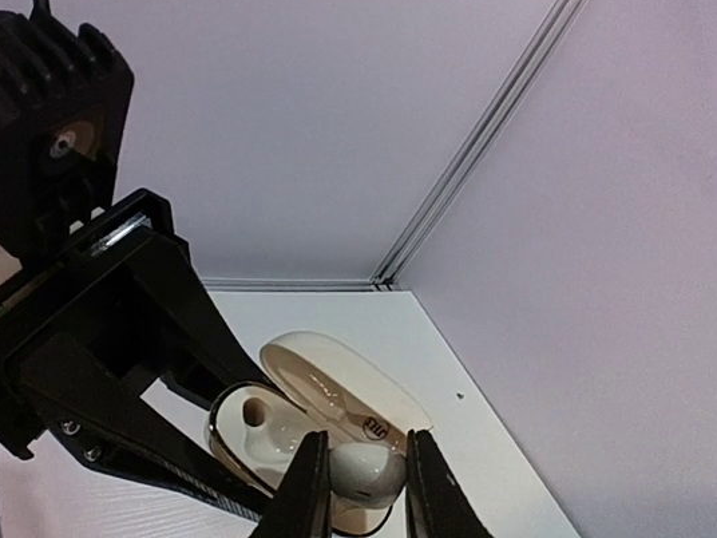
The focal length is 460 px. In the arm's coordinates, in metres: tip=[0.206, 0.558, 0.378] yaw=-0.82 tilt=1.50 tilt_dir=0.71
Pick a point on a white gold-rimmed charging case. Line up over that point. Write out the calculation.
White gold-rimmed charging case: pixel (341, 396)
Spot straight below the gripper: (365, 450)
Gap right in the picture ≈ -0.005 m
Gap up in the picture ≈ 0.017 m
Picture right, in the arm's axes = (cos(yaw), sin(yaw)) = (cos(-0.82), sin(-0.82)) = (0.682, -0.731)
Picture up, in the arm's axes = (-sin(yaw), cos(yaw)) = (0.731, 0.682)
Move = gap right × picture right + gap up × picture up = -0.005 × (0.682, -0.731) + 0.017 × (0.731, 0.682) = (0.009, 0.015) m
Goal = tip + move = (0.206, 0.558) + (0.009, 0.015) = (0.215, 0.573) m
Distance to move = √(0.009² + 0.015²) = 0.017 m
Lined up to begin with (within 0.02 m)? 0.017 < 0.02, so yes
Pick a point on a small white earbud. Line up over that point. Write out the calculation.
Small white earbud: pixel (368, 471)
Spot straight below the gripper: (365, 450)
Gap right in the picture ≈ -0.004 m
Gap up in the picture ≈ -0.010 m
Picture right, in the arm's axes = (cos(yaw), sin(yaw)) = (cos(-0.82), sin(-0.82)) = (0.682, -0.731)
Picture up, in the arm's axes = (-sin(yaw), cos(yaw)) = (0.731, 0.682)
Move = gap right × picture right + gap up × picture up = -0.004 × (0.682, -0.731) + (-0.010) × (0.731, 0.682) = (-0.010, -0.004) m
Goal = tip + move = (0.206, 0.558) + (-0.010, -0.004) = (0.196, 0.554) m
Distance to move = √((-0.010)² + (-0.004)²) = 0.011 m
Lined up to begin with (within 0.02 m)? 0.011 < 0.02, so yes
